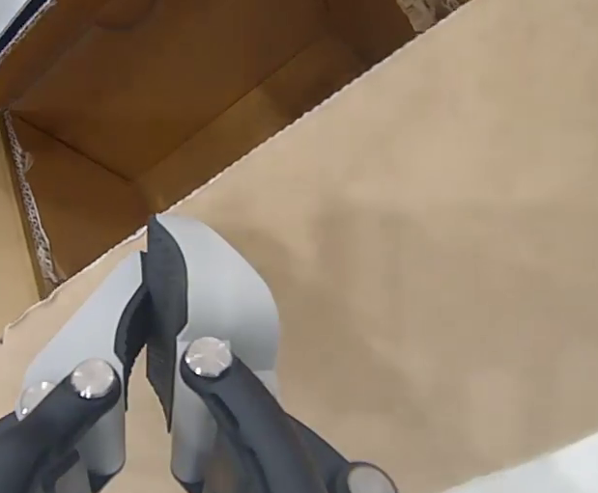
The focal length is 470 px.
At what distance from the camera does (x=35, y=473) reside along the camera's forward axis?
64 mm

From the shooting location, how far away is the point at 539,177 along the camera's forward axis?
143mm

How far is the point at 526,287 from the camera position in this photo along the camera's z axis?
152mm

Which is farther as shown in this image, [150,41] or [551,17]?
[150,41]

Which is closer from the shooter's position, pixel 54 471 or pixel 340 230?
pixel 54 471

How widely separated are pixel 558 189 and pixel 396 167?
0.143 feet

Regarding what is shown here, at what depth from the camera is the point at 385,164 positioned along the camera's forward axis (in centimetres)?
13.7

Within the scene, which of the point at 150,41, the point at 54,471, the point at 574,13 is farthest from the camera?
the point at 150,41

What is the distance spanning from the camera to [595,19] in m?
0.126

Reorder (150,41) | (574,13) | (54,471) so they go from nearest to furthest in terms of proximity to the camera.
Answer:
1. (54,471)
2. (574,13)
3. (150,41)

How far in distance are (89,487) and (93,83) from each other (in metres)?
0.301

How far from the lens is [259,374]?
3.63 inches

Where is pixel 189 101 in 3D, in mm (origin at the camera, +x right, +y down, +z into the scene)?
(-88, -118, 377)

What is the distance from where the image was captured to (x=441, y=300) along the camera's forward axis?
0.154 meters

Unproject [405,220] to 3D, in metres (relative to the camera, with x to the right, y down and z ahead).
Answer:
(0.029, -0.007, 0.143)

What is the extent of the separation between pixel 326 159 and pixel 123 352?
7.7cm

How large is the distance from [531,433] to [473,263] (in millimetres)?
58

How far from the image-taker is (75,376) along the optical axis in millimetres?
77

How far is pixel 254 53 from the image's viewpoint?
14.47 inches

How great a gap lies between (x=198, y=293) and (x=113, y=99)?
0.293 metres

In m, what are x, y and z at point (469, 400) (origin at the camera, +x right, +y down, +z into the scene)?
(0.051, 0.048, 0.163)

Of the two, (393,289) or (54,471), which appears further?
(393,289)

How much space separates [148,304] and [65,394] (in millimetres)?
32
